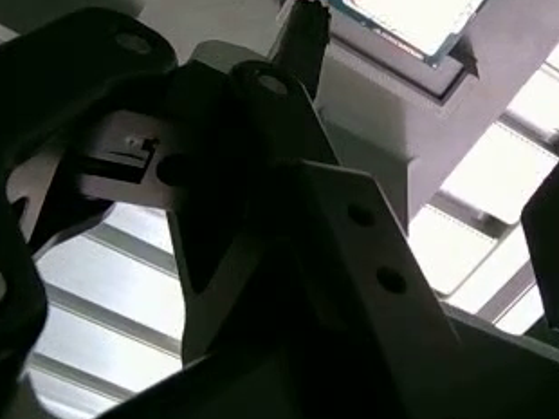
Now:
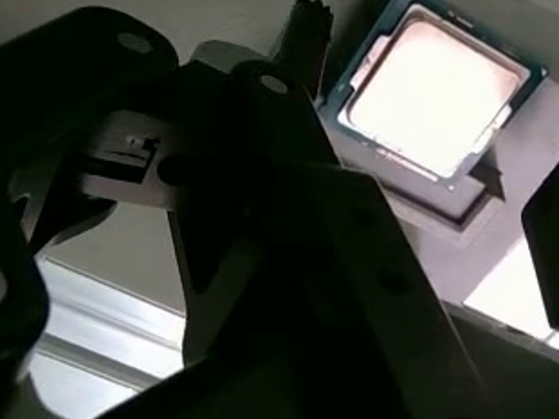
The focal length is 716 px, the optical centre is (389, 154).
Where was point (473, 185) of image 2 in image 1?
[453, 65]
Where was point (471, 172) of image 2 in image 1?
[451, 52]
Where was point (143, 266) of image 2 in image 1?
hidden
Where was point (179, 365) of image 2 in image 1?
hidden
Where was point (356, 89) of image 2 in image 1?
out of view
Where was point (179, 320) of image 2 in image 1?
hidden
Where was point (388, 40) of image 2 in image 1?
out of view
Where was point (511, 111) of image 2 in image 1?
out of view
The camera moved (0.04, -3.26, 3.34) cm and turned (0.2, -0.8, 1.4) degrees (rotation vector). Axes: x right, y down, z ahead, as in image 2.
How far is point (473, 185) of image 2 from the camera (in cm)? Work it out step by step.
In image 1: (453, 65)
Lens distortion: small
Without the rotation = (453, 65) rotated by (-0.2, 0.8, -1.4) degrees = (461, 66)
Shift in y = 66 - 185 = -119 px
Pixels from centre = 66 - 154 = -88 px
Depth = (focal length * move down - pixels from centre * move ahead) / shift = (716 * (-3.26) - (-88) * 3.34) / (-119) = (-2334.16 - (-293.92)) / (-119) = -2040.24 / (-119) = 17.1 cm
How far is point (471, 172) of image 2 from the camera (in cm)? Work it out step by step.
In image 1: (451, 52)
Lens distortion: small
Without the rotation = (451, 52) rotated by (-0.2, 0.8, -1.4) degrees = (459, 53)
Shift in y = 53 - 172 = -119 px
Pixels from centre = 53 - 154 = -101 px
Depth = (focal length * move down - pixels from centre * move ahead) / shift = (716 * (-3.26) - (-101) * 3.34) / (-119) = (-2334.16 - (-337.34)) / (-119) = -1996.82 / (-119) = 16.8 cm
